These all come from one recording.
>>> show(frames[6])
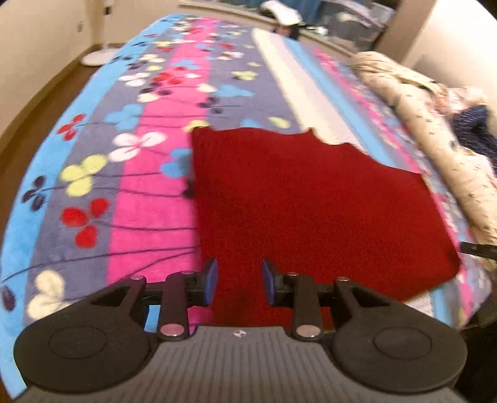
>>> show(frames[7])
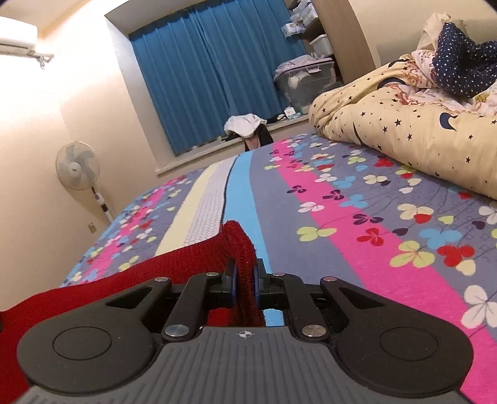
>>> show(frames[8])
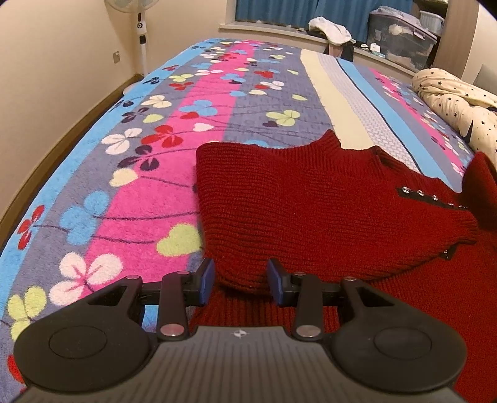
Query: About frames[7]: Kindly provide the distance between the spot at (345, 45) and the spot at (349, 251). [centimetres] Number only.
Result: 213.5
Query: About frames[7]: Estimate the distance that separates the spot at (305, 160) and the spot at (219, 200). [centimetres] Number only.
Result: 39.9
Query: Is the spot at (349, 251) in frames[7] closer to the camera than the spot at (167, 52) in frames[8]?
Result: Yes
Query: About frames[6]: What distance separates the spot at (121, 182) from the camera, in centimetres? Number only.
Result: 25.1
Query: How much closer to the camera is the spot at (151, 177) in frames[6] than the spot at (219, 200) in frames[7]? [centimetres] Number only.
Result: 55.3
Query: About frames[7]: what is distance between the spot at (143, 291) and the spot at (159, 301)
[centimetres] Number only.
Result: 1.0
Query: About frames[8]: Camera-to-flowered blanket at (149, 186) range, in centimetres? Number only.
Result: 26.6
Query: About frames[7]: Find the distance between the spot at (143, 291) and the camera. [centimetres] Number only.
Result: 8.0
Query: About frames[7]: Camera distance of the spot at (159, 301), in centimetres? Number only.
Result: 7.6
